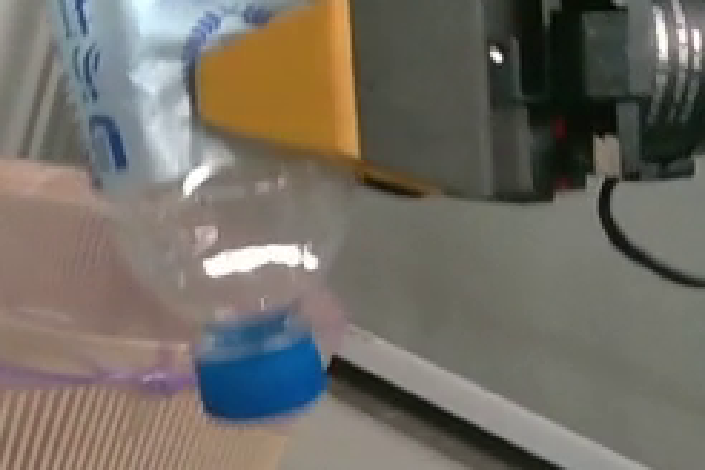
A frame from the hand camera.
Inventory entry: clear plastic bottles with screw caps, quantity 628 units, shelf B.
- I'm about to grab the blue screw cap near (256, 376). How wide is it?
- 0.032 m
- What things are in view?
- Plastic bottle, blue cap, yellow and grey gripper, black cable, purple string, ribbed tan surface
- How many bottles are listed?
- The inventory lists 628 units.
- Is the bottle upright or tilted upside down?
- Tilted upside down
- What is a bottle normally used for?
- Holding drinks
